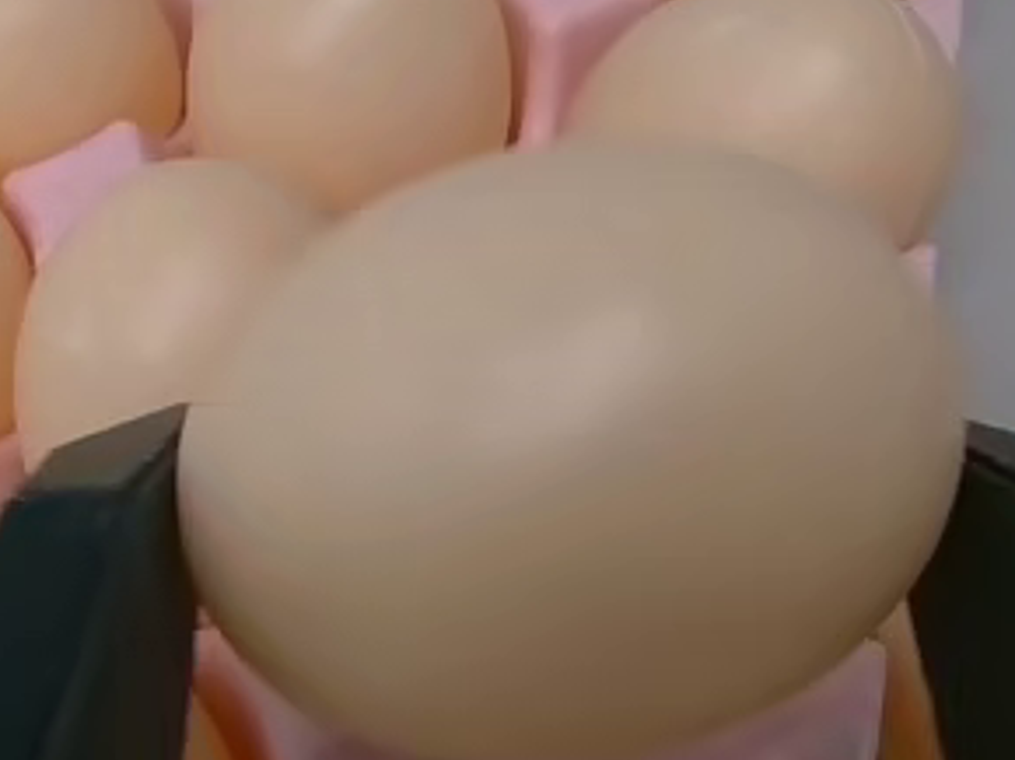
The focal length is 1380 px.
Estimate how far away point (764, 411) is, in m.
0.075
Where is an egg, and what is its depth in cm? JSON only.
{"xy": [579, 453], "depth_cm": 7.5}
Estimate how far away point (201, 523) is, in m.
0.088
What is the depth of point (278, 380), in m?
0.083
